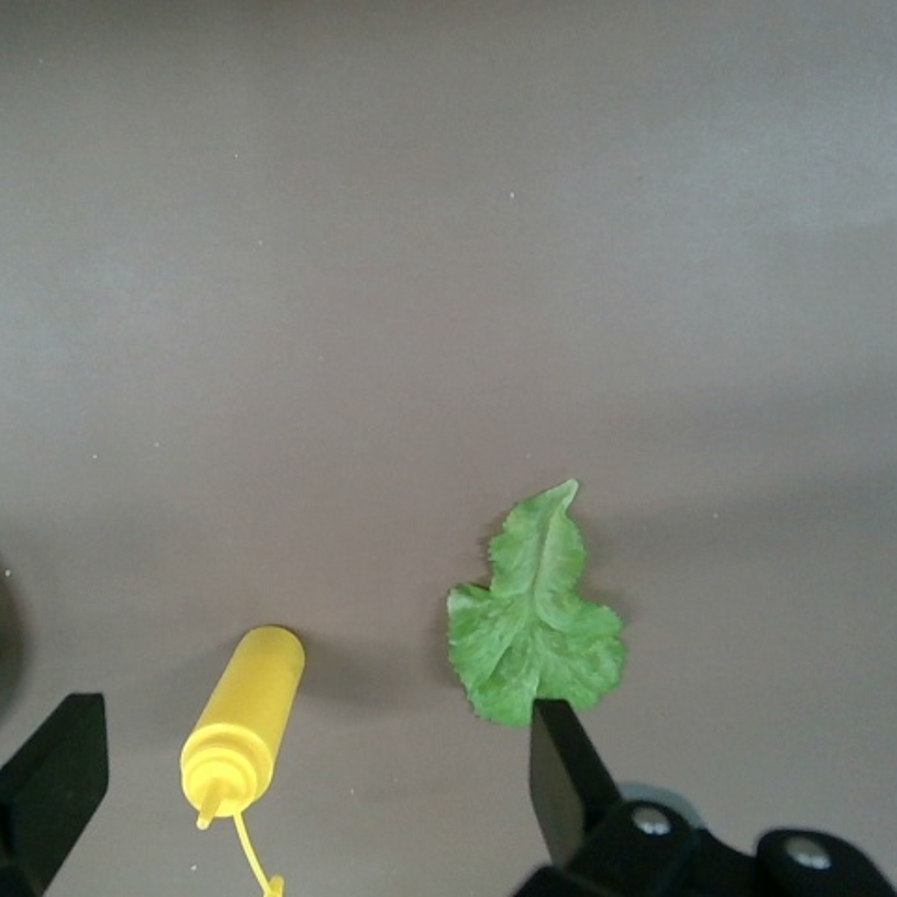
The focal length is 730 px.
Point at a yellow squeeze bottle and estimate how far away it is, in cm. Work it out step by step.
Position in the image: (228, 755)
Edges: (182, 753), (274, 761)
Apparent size = sqrt((274 - 182)^2 + (761 - 753)^2) = 92 px
Actual size: about 4.6 cm
Distance = focal length * actual size / apparent size = 730 * 4.6 / 92 = 36.5 cm
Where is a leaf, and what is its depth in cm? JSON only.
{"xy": [527, 640], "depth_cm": 47.8}
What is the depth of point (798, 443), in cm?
46.0
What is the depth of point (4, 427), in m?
0.479
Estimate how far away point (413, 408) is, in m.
0.466
